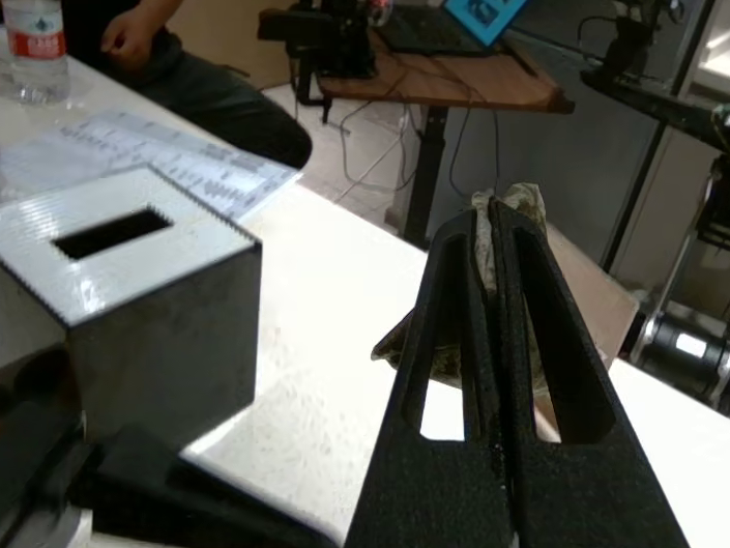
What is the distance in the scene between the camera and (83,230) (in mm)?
463

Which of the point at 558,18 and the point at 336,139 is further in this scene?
the point at 336,139

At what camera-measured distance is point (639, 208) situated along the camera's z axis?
1617 mm

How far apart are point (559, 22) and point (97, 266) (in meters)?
1.446

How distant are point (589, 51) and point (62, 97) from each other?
1.159m

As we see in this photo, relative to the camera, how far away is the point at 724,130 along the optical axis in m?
1.117

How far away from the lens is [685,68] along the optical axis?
1428 millimetres

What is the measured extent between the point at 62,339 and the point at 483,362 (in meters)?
0.350

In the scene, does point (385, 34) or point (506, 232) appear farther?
point (385, 34)

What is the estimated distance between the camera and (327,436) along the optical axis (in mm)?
527

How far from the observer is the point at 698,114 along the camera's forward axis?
3.847 feet

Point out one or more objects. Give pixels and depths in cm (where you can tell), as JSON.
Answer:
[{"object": "greyish-tan tea bag", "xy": [520, 198]}, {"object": "grey tissue box", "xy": [129, 293], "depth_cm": 41.2}]

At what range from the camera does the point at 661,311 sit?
1286 mm

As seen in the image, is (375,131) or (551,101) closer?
(551,101)

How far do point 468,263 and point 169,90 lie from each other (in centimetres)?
144.5

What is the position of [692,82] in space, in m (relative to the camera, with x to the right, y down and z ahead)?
(0.749, -0.439, 1.446)

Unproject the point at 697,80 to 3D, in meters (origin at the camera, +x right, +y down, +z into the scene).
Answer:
(0.761, -0.444, 1.444)

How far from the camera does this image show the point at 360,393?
0.566 metres
